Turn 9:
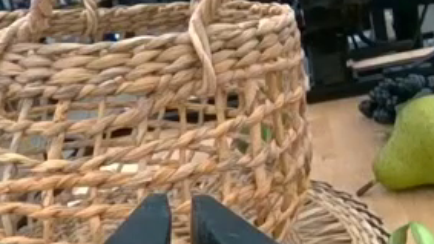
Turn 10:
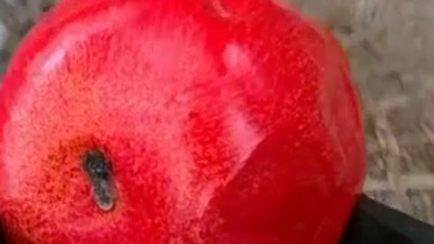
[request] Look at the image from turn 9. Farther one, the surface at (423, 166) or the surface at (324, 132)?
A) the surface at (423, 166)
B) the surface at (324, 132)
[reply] B
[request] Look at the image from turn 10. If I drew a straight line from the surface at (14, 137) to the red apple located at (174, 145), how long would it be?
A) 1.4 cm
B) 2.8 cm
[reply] B
